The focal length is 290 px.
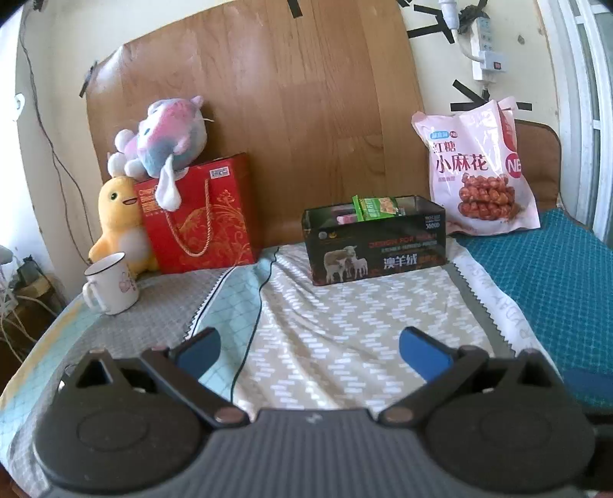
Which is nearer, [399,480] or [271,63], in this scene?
[399,480]

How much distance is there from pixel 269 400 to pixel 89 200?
28.19 inches

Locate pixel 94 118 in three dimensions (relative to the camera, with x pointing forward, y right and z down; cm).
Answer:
(47.3, -53.6, -34.9)

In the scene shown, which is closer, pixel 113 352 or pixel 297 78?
pixel 113 352

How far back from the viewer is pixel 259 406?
222mm

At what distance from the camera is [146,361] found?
0.252 ft

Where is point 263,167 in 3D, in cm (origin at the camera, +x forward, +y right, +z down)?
(53.8, -10.0, -18.7)

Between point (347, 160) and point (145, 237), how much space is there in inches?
16.78

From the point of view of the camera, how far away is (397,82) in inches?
17.39

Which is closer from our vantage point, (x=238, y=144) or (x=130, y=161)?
(x=130, y=161)

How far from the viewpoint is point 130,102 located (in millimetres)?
464

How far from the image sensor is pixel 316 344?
290mm

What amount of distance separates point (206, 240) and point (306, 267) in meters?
0.19

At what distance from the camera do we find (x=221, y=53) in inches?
17.05

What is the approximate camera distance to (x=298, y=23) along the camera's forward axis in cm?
40.4

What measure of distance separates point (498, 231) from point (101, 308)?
2.324 feet

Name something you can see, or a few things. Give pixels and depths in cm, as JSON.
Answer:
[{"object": "yellow plush", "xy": [117, 222], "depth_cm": 45.0}, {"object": "big pink snack bag", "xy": [481, 169], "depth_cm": 40.8}, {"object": "white mug", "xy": [111, 284], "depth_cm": 38.7}, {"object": "dark open box", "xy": [377, 245], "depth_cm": 37.8}, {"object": "pink-blue plush", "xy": [169, 134], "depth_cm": 39.5}, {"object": "red gift bag", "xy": [199, 218], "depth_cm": 47.5}]

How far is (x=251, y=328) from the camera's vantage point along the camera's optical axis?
0.33 meters
